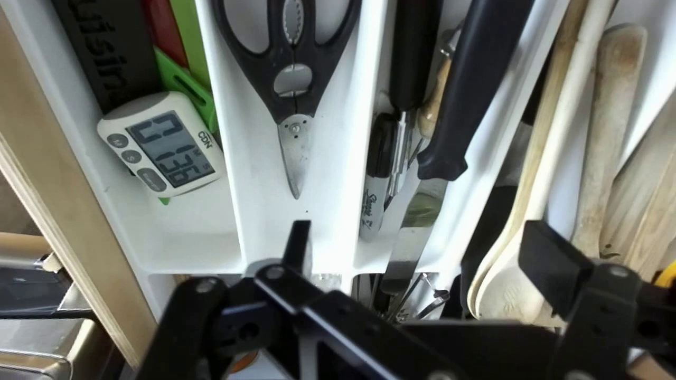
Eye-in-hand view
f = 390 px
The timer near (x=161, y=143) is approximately 6 centimeters in width.
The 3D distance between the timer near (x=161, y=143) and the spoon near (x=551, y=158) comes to 26 centimeters.
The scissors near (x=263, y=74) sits 23 centimeters from the camera.
